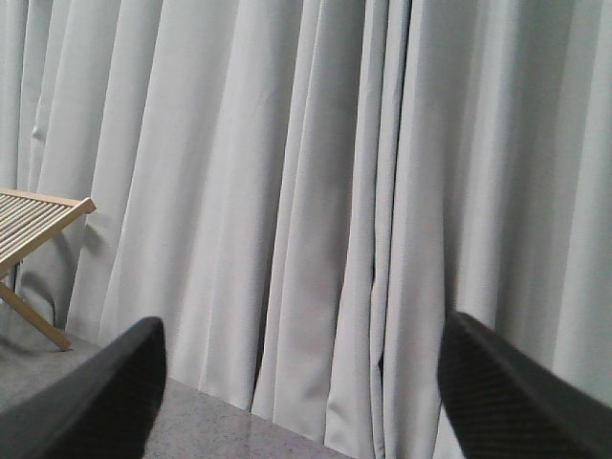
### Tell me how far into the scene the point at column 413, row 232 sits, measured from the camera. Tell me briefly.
55.5 centimeters, roughly.

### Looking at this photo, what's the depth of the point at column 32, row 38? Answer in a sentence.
Its depth is about 105.8 centimeters.

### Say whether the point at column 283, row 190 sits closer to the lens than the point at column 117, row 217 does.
Yes

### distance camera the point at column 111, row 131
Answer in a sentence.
The camera is 89.4 centimeters from the point at column 111, row 131.

